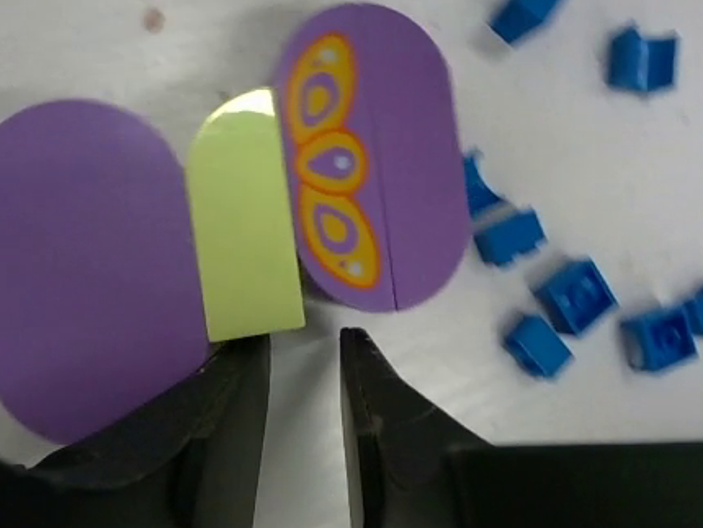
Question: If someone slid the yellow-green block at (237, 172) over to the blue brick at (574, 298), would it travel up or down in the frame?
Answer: down

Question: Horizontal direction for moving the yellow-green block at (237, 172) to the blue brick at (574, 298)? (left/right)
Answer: right

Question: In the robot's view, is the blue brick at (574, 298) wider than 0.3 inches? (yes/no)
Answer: yes

